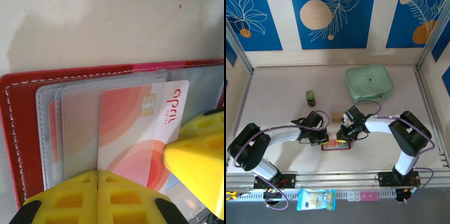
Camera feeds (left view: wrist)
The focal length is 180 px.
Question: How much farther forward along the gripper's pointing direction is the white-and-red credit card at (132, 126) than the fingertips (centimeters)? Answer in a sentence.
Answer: Looking down the gripper's axis, the fingertips are behind the white-and-red credit card at (132, 126) by 1.1 centimeters.

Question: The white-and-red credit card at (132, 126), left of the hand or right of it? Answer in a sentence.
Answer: With respect to the fingers, the white-and-red credit card at (132, 126) is located on the right.

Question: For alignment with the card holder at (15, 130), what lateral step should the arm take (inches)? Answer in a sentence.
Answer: The left-right offset of the card holder at (15, 130) with respect to the end effector is 1.2 inches left.

